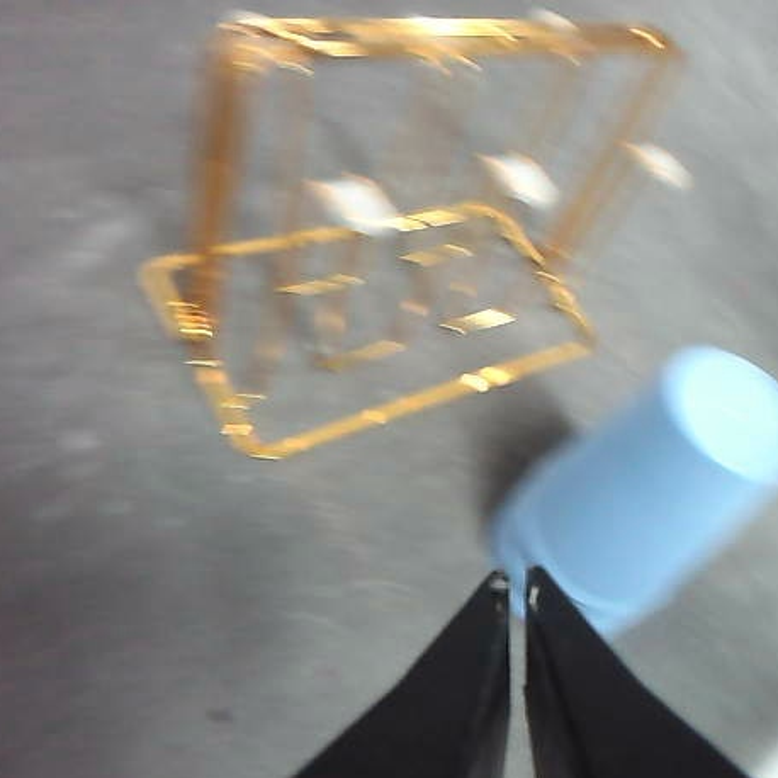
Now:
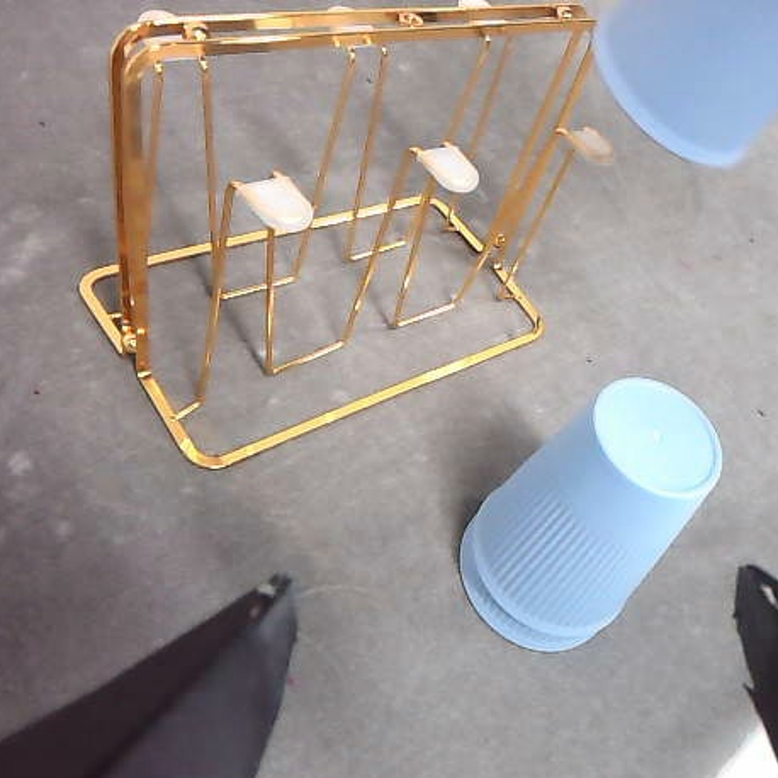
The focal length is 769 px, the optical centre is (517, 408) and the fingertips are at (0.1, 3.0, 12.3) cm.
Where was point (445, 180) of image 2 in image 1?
[518, 192]
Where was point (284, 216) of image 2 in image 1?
[363, 214]
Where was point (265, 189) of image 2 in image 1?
[343, 188]
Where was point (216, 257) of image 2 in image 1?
[290, 252]
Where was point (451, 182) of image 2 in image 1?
[521, 191]
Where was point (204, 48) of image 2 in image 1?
[299, 49]
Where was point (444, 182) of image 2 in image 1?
[516, 193]
